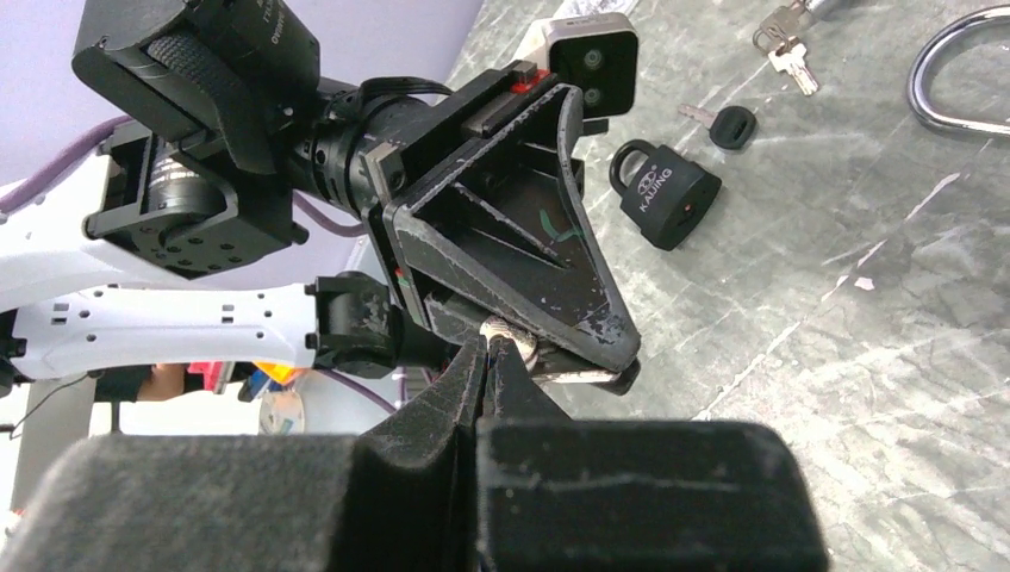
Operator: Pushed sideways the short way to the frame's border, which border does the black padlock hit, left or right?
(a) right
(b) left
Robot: a
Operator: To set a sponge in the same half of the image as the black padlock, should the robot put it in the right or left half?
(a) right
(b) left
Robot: a
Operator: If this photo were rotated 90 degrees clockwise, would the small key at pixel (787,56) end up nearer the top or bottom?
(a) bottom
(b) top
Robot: a
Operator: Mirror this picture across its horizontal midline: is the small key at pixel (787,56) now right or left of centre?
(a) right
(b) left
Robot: a
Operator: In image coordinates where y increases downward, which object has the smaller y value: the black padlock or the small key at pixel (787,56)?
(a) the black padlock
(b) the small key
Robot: b
